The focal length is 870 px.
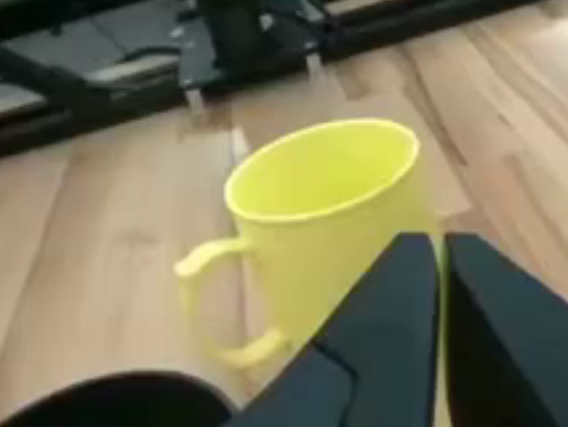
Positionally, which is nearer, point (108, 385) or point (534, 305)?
point (534, 305)

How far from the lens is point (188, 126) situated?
72.7 centimetres

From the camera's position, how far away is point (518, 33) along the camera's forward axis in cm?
70.7

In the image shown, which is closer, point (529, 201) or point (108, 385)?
point (108, 385)

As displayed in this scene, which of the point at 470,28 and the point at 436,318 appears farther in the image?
the point at 470,28

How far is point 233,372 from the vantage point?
16.66 inches

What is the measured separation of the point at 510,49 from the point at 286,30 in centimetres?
20.3

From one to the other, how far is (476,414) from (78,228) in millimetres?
549

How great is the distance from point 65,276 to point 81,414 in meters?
0.35

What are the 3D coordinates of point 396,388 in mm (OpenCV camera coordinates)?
(9, 13, 68)

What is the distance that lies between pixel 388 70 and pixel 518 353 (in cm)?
65.6

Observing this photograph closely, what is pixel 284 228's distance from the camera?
331 millimetres

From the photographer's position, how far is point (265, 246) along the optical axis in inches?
13.45

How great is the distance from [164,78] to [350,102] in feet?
0.62

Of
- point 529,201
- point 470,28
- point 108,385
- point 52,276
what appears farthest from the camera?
point 470,28

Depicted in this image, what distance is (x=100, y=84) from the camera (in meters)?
0.82

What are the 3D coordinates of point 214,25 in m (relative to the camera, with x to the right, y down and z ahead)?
(-0.058, -0.163, 0.744)

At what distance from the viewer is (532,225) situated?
456 millimetres

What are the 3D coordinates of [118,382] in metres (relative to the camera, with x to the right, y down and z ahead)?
(-0.038, 0.039, 0.212)

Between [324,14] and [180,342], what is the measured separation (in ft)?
1.41

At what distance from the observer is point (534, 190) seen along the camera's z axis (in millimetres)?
484

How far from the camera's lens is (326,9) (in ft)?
2.64

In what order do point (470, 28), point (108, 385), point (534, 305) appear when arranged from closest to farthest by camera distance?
1. point (534, 305)
2. point (108, 385)
3. point (470, 28)
